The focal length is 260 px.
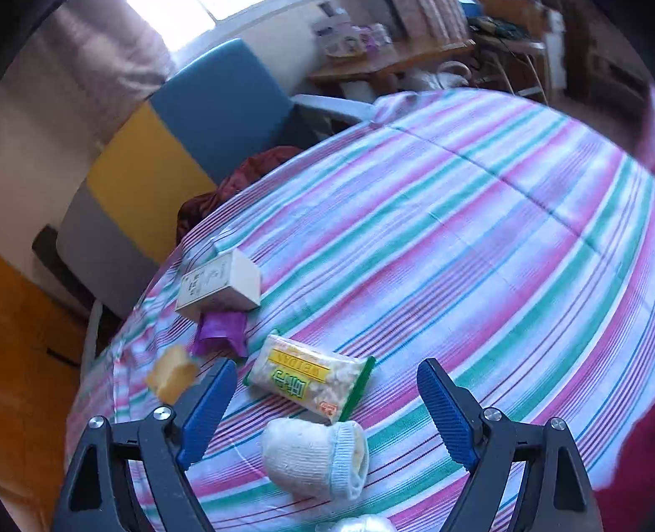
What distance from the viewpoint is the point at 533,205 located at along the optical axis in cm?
19.3

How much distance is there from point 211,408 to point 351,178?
1.032 feet

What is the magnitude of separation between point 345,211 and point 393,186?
0.065m

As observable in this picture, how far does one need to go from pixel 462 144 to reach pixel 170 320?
49.1 cm

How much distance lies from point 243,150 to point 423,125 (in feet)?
2.037

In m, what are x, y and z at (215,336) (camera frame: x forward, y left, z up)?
(0.233, 0.112, -0.069)

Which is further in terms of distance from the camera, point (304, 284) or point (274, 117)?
point (274, 117)

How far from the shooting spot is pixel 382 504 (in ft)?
0.382

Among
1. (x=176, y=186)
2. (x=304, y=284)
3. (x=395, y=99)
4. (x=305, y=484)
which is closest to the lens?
(x=305, y=484)

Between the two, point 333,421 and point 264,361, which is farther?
point 264,361

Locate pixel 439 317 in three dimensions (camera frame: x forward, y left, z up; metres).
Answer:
(0.185, -0.087, -0.039)

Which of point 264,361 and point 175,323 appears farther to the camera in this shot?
point 175,323

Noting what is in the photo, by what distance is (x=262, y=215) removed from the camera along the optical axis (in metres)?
0.369

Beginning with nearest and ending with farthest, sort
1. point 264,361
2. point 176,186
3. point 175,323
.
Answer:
point 264,361 < point 175,323 < point 176,186

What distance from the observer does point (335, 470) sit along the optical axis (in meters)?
0.116

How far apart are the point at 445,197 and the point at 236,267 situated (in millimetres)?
234

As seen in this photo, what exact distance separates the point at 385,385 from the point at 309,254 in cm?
16.3

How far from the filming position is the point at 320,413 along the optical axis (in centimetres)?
16.7

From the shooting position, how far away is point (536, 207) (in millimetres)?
191

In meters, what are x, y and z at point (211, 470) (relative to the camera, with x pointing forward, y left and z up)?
(0.180, 0.119, -0.204)

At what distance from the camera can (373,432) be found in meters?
0.155

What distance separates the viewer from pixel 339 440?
0.132 m

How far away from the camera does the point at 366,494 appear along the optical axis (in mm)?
126
